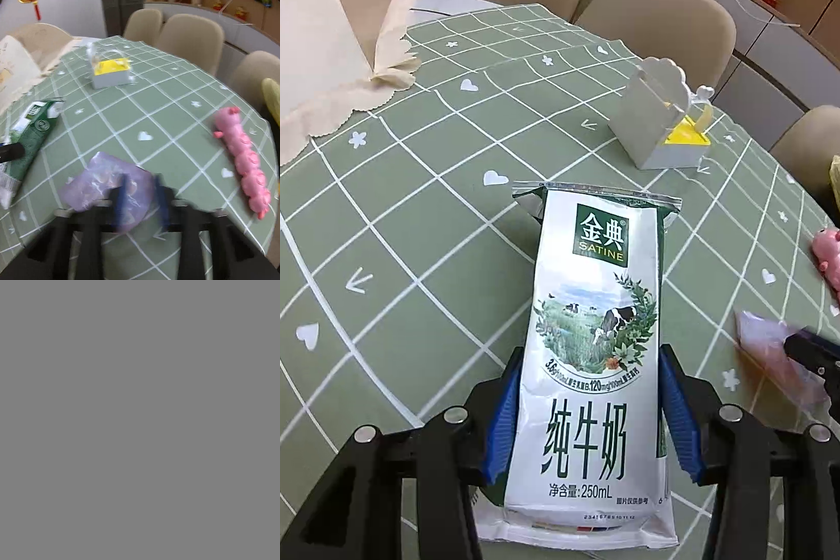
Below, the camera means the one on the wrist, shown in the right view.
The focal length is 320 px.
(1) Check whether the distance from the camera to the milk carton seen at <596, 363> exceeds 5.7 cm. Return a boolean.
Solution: True
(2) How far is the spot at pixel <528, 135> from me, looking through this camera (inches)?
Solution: About 9.0 in from the camera.
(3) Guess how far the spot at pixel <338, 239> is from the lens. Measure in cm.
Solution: About 15.9 cm from the camera.
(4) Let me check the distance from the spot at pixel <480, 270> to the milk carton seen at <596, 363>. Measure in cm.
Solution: About 9.5 cm apart.
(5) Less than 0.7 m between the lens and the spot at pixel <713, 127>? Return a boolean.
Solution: True
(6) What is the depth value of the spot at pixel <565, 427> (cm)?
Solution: Maybe 9.6 cm.
